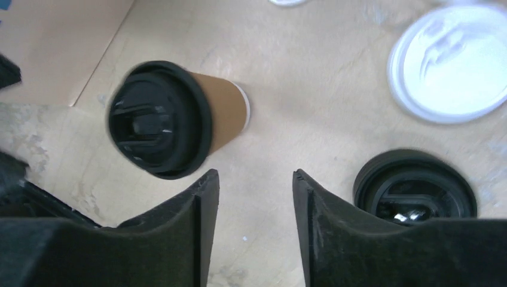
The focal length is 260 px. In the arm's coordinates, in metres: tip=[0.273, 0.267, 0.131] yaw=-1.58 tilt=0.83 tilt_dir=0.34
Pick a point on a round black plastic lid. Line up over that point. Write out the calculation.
Round black plastic lid: at (411, 189)
Going straight down, the gripper lands at: (298, 148)
Gap right in the image ~ 0.095 m
Gap up in the image ~ -0.023 m
Image right, in the arm's axes = (cos(yaw), sin(yaw)) = (cos(-1.58), sin(-1.58)) = (-0.009, -1.000)
Image up, in the arm's axes = (-sin(yaw), cos(yaw)) = (1.000, -0.009)
Move = gap right * image right + gap up * image up = 0.095 * (-0.009, -1.000) + (-0.023) * (1.000, -0.009) = (-0.024, -0.095) m
Goal = tip + move = (0.273, 0.267) + (-0.024, -0.095) = (0.249, 0.172) m
Distance to move = sqrt((-0.024)**2 + (-0.095)**2) = 0.098 m
Lined up before the move (within 0.02 m)? 0.098 >= 0.02, so no
